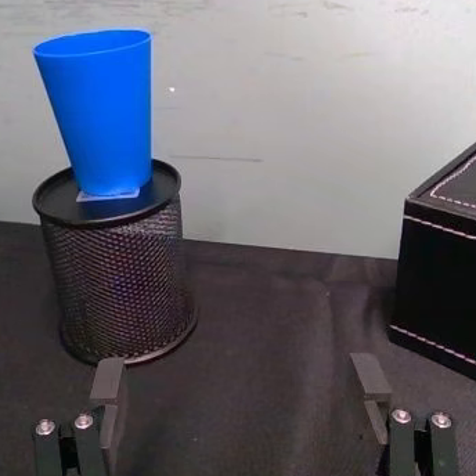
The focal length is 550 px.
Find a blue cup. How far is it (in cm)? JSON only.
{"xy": [94, 72], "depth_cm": 26.9}
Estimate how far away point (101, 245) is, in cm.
28.3
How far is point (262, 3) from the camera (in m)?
0.592
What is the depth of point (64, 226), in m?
0.282
